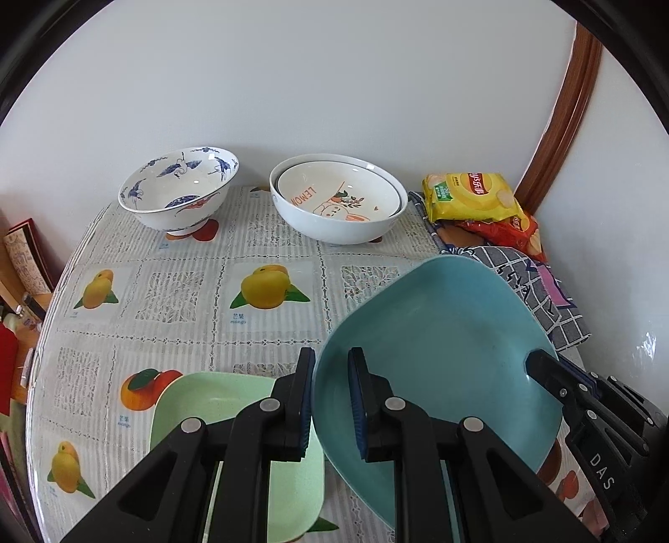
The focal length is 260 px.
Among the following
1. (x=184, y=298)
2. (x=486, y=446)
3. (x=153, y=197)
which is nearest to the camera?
(x=486, y=446)

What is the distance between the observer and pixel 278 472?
17.3 cm

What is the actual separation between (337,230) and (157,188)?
0.304 meters

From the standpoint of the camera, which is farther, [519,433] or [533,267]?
[533,267]

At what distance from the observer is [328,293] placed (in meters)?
0.303

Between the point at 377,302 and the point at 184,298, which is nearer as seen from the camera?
the point at 377,302

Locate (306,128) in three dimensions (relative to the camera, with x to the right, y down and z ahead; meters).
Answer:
(-0.040, -0.273, 0.371)

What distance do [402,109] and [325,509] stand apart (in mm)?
564

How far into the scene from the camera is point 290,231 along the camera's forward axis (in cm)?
36.3

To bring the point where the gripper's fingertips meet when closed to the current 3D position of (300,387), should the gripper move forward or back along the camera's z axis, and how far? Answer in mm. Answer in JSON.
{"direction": "back", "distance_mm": 44}

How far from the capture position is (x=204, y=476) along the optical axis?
5.3cm

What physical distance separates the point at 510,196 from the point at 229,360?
0.491 metres

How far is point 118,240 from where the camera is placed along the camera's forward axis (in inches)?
11.78

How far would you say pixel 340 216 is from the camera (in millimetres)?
374

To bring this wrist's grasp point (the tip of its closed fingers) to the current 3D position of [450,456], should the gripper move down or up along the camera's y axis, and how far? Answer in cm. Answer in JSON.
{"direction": "down", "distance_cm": 1.7}

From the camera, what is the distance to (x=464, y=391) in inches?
5.09

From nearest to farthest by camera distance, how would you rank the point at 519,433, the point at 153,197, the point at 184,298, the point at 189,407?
the point at 519,433 < the point at 189,407 < the point at 184,298 < the point at 153,197

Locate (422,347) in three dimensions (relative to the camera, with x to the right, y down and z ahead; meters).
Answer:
(0.052, 0.032, 0.135)

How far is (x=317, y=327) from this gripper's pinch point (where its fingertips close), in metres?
0.145

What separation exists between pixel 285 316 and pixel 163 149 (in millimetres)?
373

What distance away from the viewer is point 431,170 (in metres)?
0.466

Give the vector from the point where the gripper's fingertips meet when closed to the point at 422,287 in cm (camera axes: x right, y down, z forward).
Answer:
(5.3, -3.6, 0.9)

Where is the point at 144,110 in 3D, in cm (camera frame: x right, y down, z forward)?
(-31.2, -30.2, 26.2)

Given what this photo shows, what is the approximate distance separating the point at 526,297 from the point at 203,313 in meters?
0.456

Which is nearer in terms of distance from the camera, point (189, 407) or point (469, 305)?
point (469, 305)

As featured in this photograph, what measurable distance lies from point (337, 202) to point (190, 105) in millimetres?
306

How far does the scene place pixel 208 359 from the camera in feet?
0.760
